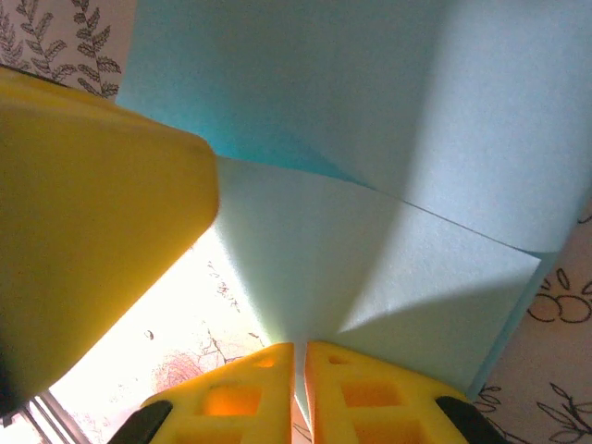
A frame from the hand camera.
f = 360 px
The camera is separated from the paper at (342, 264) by 3 inches.
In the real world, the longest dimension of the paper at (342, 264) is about 3 inches.
